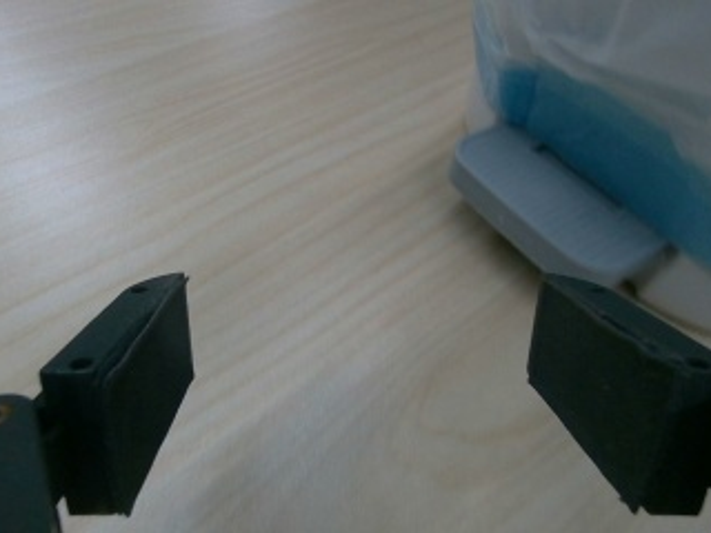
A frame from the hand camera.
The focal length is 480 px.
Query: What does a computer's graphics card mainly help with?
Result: Rendering images and video
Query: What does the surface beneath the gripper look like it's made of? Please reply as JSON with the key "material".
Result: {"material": "wood or wood-effect laminate"}
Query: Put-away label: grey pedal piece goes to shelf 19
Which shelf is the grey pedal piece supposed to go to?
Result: It should go to shelf 19.
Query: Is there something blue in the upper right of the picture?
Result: Yes, there is.
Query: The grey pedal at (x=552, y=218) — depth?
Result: ~16.0 cm
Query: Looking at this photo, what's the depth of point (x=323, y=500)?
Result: ~13.0 cm
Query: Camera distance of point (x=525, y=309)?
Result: ~17.2 cm
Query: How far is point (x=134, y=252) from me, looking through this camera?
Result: ~16.9 cm
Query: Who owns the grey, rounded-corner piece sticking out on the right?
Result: I can't tell from the photo who owns it.
